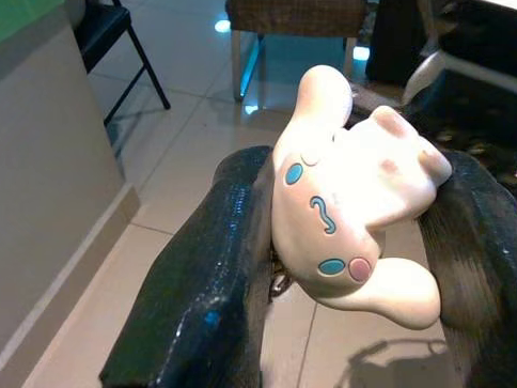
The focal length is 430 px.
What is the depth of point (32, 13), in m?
0.666
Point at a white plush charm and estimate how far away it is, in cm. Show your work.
Pixel: (345, 184)
Endpoints: (273, 189), (432, 202)
Size in pixels = sqrt((432 - 273)^2 + (202 - 189)^2) = 160 px
True size: about 3.1 cm
Depth = focal length * true size / size in pixels = 430 * 3.1 / 160 = 8.3 cm
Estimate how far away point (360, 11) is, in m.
1.071
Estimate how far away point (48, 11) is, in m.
0.697
